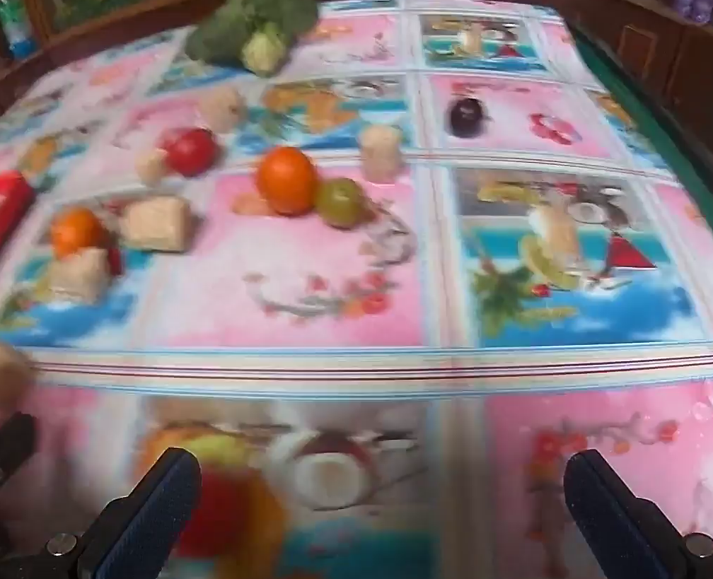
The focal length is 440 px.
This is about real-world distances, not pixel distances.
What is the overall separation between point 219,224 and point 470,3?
417 millimetres

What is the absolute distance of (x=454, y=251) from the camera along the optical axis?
0.676 ft

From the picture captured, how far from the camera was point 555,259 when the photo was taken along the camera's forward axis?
0.199m

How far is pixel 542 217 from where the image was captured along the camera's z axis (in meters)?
0.219

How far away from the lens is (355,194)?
0.207 m

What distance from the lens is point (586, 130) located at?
27.9 cm

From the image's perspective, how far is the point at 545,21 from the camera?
1.322 ft

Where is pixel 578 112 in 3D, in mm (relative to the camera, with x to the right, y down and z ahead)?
(177, -148, 300)

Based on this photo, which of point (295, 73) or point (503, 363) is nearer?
point (503, 363)

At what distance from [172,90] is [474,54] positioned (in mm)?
301

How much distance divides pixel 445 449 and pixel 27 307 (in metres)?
0.246

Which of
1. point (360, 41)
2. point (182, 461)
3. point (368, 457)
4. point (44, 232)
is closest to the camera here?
point (182, 461)

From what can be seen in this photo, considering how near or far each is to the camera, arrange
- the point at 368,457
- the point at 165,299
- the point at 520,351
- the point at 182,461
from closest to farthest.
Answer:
the point at 182,461
the point at 368,457
the point at 520,351
the point at 165,299

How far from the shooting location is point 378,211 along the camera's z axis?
8.96 inches

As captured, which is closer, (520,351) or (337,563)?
(337,563)

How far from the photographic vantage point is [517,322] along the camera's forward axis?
0.177 metres

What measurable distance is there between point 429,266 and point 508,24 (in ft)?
1.240

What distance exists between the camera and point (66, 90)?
45.4 centimetres

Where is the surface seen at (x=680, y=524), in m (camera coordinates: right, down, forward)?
(0.121, 0.086, 0.111)

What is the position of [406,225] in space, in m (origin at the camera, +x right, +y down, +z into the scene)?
(0.025, -0.033, 0.219)

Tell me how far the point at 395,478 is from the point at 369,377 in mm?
42

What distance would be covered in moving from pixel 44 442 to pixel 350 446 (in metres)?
0.144
